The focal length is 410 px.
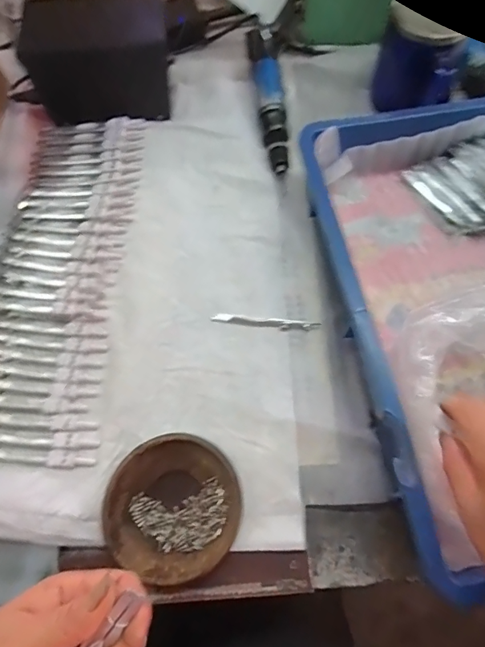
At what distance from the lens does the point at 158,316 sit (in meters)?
0.422

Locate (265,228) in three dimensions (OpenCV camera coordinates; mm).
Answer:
(25, -107, 464)

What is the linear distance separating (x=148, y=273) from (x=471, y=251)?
352 millimetres

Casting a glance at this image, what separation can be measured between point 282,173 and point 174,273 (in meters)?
0.177

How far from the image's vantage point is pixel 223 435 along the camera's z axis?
37.8 centimetres

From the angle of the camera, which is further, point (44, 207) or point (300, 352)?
point (44, 207)

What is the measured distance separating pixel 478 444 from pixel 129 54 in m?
0.486

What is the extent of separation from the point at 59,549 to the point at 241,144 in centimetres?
46.2

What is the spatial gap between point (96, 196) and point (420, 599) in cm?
95.6

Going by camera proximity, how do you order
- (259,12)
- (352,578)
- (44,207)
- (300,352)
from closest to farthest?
1. (352,578)
2. (300,352)
3. (44,207)
4. (259,12)

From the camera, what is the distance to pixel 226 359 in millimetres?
407

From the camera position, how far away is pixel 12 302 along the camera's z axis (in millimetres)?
429

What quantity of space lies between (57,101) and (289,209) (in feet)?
0.982

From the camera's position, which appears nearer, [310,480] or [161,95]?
[310,480]

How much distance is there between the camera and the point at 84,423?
1.245 ft

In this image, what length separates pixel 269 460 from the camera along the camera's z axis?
36.6 cm

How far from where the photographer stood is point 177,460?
36.3 centimetres

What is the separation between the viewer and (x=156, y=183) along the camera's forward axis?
0.488m

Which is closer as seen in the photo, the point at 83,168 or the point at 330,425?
the point at 330,425

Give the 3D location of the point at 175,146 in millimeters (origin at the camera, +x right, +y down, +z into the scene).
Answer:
(-82, -217, 505)

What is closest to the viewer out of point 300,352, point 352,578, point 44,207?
point 352,578

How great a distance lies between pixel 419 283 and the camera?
43.4cm

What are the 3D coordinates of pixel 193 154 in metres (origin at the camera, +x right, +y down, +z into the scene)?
(-0.060, -0.205, 0.500)
